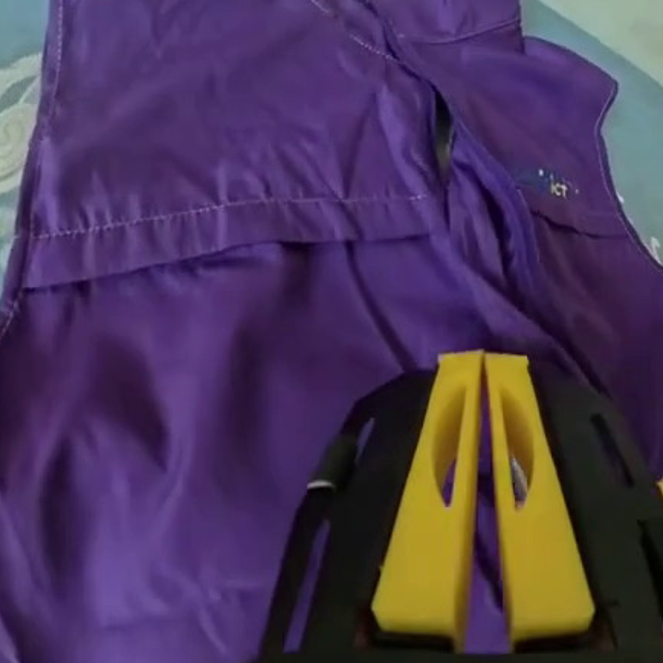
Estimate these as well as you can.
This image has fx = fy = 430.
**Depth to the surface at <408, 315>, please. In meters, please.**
Depth: 0.262m.

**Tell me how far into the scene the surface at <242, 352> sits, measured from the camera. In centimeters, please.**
Roughly 21.5cm.

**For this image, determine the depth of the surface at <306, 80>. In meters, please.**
The camera is 0.289m from the surface at <306, 80>.

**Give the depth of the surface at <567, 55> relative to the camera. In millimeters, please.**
404mm, roughly.

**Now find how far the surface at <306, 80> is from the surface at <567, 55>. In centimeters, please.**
Looks like 34.5cm.

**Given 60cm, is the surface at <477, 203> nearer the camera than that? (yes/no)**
Yes.

